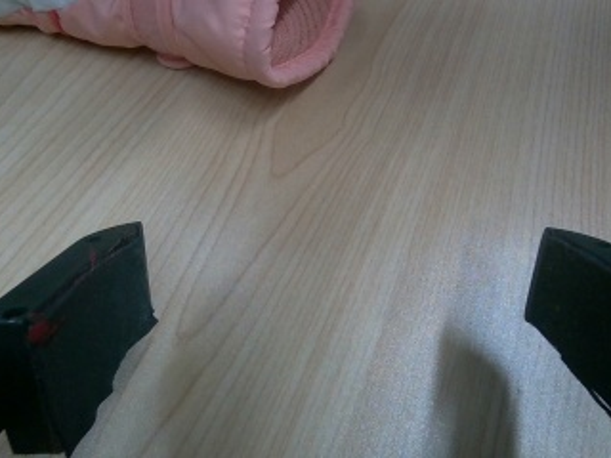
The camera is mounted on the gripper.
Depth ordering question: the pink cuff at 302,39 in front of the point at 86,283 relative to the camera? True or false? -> false
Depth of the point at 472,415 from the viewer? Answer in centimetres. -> 10.0
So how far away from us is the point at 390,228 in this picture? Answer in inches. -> 5.0
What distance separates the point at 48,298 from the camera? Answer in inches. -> 2.4
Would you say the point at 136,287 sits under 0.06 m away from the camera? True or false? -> false
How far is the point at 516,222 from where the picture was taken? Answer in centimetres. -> 13.0
